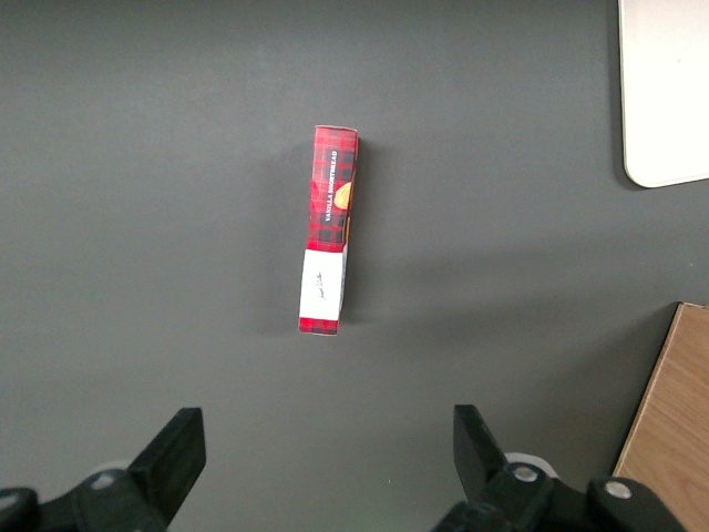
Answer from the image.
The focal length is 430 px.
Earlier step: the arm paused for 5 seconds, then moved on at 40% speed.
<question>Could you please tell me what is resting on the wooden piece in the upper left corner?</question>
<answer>The wooden piece is at the lower right, with nothing visible on it.</answer>
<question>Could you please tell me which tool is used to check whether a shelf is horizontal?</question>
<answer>A spirit level</answer>
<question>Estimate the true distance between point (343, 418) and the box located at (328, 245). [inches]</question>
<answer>Approx. 11 inches.</answer>
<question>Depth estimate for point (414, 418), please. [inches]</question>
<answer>Approx. 23 inches.</answer>
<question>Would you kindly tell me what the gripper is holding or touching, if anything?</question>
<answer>The gripper's fingers are apart and aren't holding anything.</answer>
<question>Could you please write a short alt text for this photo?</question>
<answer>A slim red plaid and white box lies on a plain grey surface, seen above two black gripper fingers.</answer>
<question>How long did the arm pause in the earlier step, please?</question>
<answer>5 seconds</answer>
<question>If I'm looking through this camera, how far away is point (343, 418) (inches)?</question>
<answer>Approx. 23 inches.</answer>
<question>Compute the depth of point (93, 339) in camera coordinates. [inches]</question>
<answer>Approx. 22 inches.</answer>
